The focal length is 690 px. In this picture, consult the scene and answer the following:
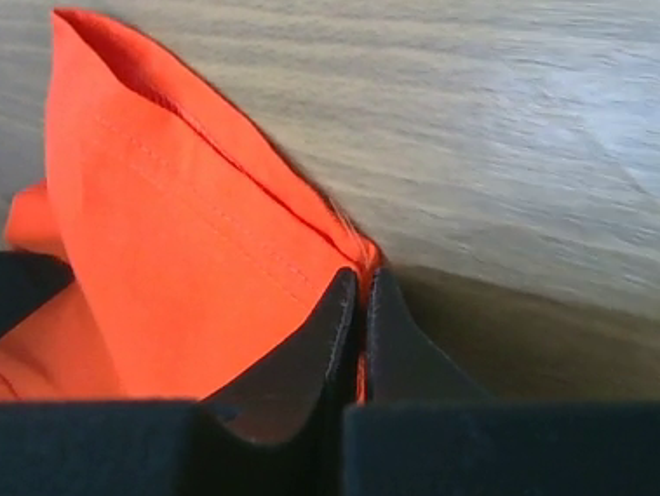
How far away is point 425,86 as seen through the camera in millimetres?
139

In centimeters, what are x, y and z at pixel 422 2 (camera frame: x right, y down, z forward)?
(1.9, -5.1, 13.7)

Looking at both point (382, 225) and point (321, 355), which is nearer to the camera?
point (321, 355)

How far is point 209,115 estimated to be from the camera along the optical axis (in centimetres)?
18.6

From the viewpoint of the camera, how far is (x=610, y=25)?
0.362ft

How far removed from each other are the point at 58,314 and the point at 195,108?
110 mm

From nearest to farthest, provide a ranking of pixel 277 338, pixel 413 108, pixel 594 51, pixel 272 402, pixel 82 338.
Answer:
pixel 272 402, pixel 594 51, pixel 413 108, pixel 277 338, pixel 82 338

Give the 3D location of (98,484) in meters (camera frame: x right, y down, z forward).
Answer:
(-0.011, 0.011, 0.034)

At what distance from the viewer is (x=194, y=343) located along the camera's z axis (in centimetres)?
19.3

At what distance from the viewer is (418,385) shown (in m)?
0.086

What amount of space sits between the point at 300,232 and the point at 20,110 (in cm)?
17.0

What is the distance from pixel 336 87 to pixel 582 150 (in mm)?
62

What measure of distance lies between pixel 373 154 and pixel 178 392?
9.2cm

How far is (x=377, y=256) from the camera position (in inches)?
6.04

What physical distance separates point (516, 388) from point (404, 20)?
7.9 cm

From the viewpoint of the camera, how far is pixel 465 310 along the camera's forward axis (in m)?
0.140

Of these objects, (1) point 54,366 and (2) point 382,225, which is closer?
(2) point 382,225

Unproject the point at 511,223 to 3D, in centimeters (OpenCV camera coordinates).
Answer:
(3.5, -0.5, 12.9)

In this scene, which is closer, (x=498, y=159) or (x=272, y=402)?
(x=272, y=402)

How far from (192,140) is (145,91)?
1.12 inches

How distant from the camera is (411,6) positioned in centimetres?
13.9

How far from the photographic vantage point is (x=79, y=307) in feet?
0.815

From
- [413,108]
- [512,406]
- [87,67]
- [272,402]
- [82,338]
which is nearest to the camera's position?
[512,406]
